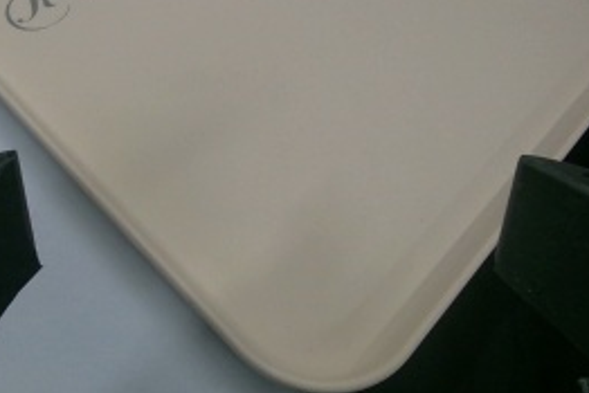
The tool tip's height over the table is 6 cm.
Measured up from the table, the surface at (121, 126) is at 0 cm.
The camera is 16 cm above the table.
